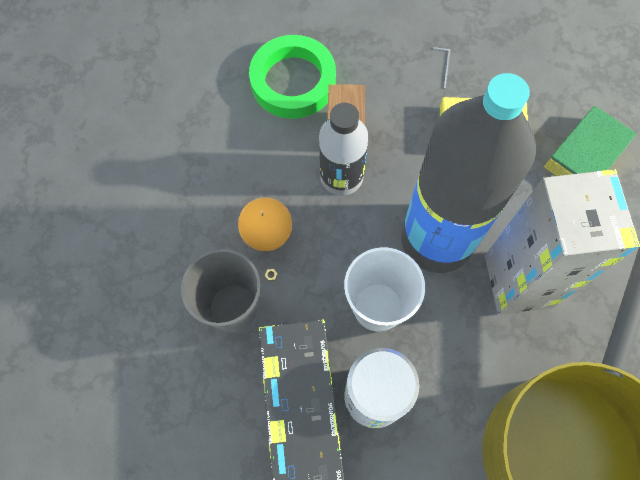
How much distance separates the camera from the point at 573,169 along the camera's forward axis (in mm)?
739

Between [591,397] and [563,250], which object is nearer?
[563,250]

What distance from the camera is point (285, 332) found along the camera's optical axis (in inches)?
24.60

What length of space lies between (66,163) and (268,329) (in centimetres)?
36.3

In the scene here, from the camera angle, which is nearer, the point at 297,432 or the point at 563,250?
the point at 563,250

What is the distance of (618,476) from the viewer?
649 millimetres

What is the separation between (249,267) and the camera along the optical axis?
0.652 meters

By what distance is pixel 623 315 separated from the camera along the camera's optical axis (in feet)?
1.997

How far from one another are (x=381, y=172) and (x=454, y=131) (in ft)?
0.907

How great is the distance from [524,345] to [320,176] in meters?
0.310

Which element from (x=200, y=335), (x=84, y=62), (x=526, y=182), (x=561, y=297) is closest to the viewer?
(x=561, y=297)

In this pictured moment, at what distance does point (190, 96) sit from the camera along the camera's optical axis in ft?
2.680

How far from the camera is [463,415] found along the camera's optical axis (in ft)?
2.217

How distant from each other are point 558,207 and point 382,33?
16.73 inches

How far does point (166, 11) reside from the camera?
86.4cm

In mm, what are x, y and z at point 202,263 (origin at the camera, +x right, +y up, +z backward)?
(-123, -25, -655)

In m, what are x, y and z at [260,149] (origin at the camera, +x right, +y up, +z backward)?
(-0.075, 0.115, -0.789)
